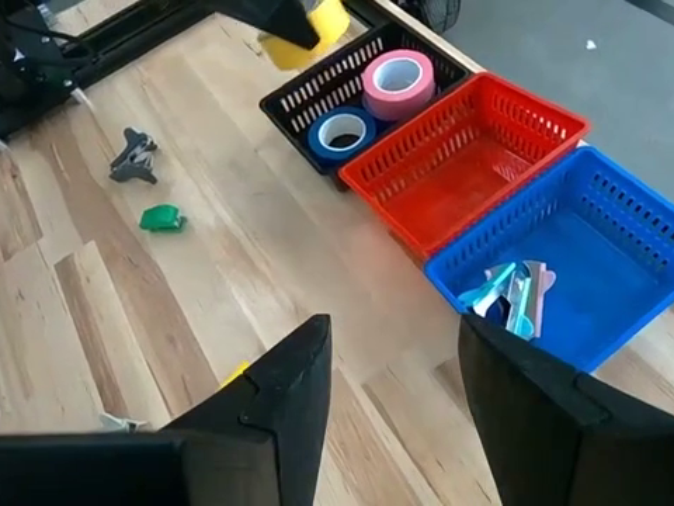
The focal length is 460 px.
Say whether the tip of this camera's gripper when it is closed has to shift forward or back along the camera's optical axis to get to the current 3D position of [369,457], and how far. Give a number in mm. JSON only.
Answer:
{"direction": "forward", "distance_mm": 202}

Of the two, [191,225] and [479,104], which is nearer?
[479,104]

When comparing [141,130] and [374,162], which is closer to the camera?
[374,162]

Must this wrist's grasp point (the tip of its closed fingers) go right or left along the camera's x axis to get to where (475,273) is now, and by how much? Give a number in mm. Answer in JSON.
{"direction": "right", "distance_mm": 90}

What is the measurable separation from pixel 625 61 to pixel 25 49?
167.2 cm

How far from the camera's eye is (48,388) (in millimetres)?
389

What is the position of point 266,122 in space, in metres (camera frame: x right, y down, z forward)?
(-0.073, -0.135, 0.476)

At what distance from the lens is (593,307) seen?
316 mm

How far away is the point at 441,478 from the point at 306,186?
0.267 meters

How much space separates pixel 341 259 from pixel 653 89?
5.000 feet

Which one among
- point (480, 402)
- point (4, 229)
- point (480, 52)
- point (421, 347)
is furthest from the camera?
point (480, 52)

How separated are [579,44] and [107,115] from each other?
1.603 m

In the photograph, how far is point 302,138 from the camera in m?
0.441

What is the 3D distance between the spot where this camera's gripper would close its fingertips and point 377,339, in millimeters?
243

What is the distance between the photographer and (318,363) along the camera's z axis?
85 millimetres

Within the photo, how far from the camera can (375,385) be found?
331 millimetres

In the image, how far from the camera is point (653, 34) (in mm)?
1493

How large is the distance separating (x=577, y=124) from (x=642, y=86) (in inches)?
56.58

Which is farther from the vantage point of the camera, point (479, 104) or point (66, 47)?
point (66, 47)

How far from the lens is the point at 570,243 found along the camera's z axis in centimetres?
34.1

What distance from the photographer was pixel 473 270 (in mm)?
338

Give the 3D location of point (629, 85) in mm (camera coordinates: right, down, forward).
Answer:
(951, -545, 1420)

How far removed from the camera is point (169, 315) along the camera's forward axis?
1.301 ft

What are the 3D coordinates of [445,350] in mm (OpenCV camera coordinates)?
(80, 72, 331)

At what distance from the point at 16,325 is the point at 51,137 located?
233mm

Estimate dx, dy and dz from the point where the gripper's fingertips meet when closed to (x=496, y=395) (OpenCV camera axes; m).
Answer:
(0.013, 0.008, -0.027)

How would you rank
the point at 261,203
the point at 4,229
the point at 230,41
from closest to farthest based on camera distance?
the point at 261,203, the point at 4,229, the point at 230,41
